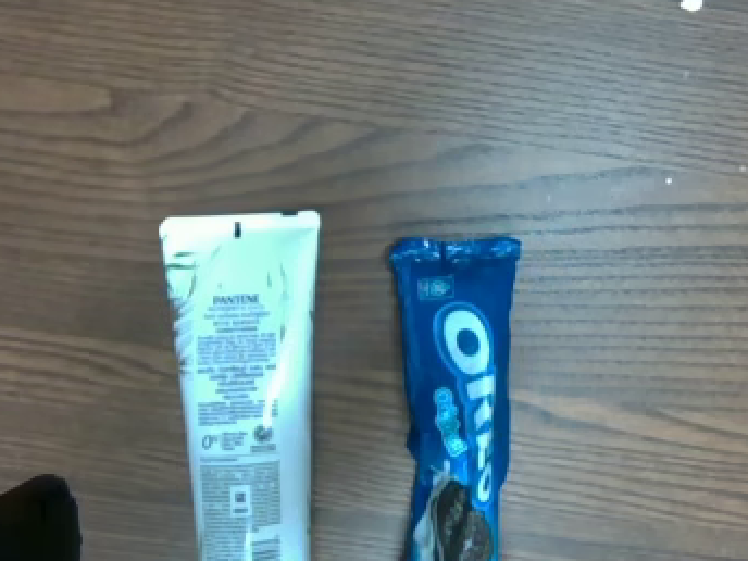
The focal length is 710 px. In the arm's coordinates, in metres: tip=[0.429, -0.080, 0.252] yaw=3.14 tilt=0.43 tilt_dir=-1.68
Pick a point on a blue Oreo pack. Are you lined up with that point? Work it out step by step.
Blue Oreo pack: pixel (453, 277)
Going straight down, the gripper lands at: (415, 326)
Offset right in the image ≈ 0.017 m
Offset up in the image ≈ 0.023 m
Image right, in the arm's axes = (cos(yaw), sin(yaw)) = (cos(3.14), sin(3.14)) = (-1.000, 0.002)
Image up, in the arm's axes = (-sin(yaw), cos(yaw)) = (-0.002, -1.000)
Move = offset right · image right + offset up · image up = 0.017 · (-1.000, 0.002) + 0.023 · (-0.002, -1.000) = (-0.017, -0.023) m
New position = tip + move = (0.429, -0.080) + (-0.017, -0.023) = (0.412, -0.103) m
Length of the move = √((-0.017)² + (-0.023)²) = 0.029 m
Lined up (within 0.02 m)? 0.029 ≥ 0.02, so no
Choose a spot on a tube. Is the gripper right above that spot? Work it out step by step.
Tube: pixel (242, 257)
Going straight down, the gripper lands at: (415, 326)
Offset right in the image ≈ -0.083 m
Offset up in the image ≈ 0.031 m
Image right, in the arm's axes = (cos(yaw), sin(yaw)) = (cos(3.14), sin(3.14)) = (-1.000, 0.002)
Image up, in the arm's axes = (-sin(yaw), cos(yaw)) = (-0.002, -1.000)
Move = offset right · image right + offset up · image up = -0.083 · (-1.000, 0.002) + 0.031 · (-0.002, -1.000) = (0.083, -0.031) m
New position = tip + move = (0.429, -0.080) + (0.083, -0.031) = (0.512, -0.111) m
Length of the move = √(0.083² + (-0.031)²) = 0.089 m
Lined up (within 0.02 m)? 0.089 ≥ 0.02, so no
